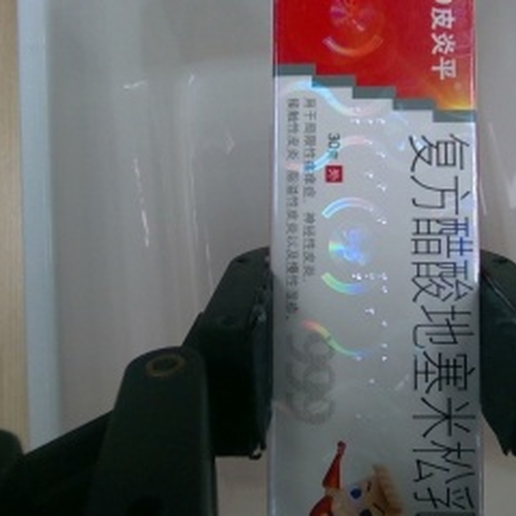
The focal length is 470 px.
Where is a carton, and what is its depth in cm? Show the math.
Position in the image: (373, 216)
Endpoints: (271, 258), (478, 258)
Size in the image = 478 - 271 = 207 px
Real size ≈ 3.9 cm
Depth = focal length × real size / size in the image = 470 × 3.9 / 207 = 8.9 cm
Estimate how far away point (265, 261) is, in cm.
9.4
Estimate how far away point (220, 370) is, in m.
0.074
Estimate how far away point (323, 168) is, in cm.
8.8
